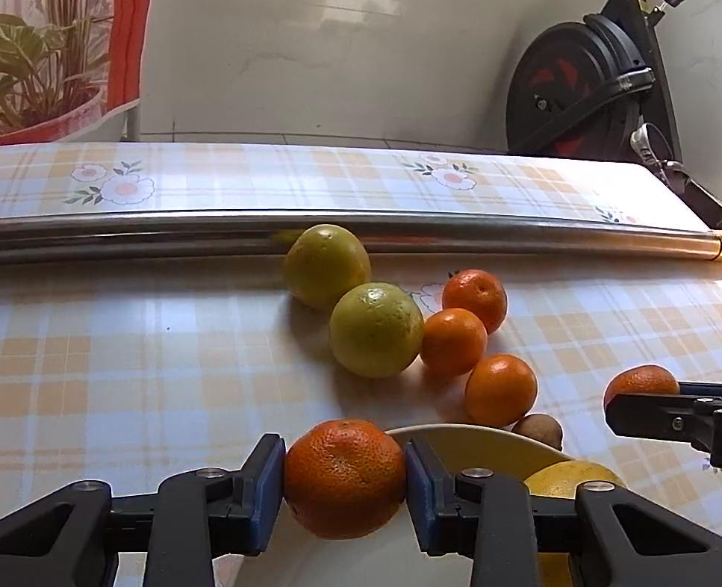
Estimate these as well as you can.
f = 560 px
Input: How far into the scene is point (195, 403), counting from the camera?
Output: 25.3 centimetres
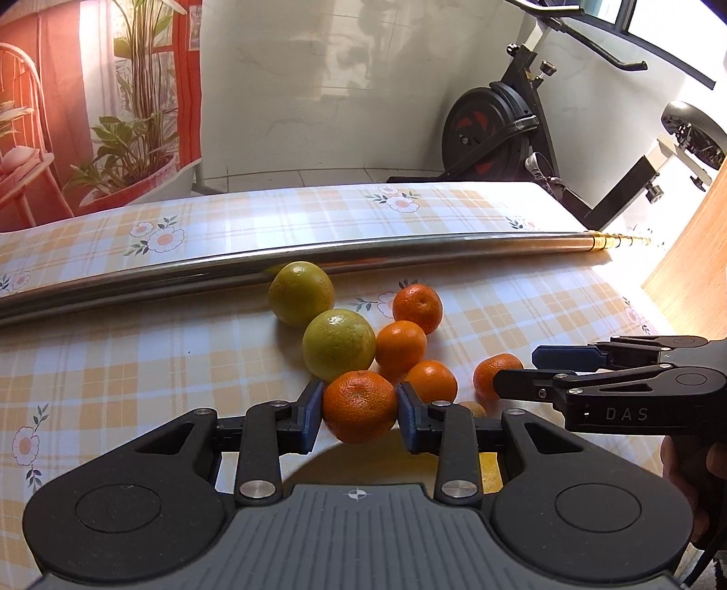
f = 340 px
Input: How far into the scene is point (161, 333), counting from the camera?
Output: 22.6 centimetres
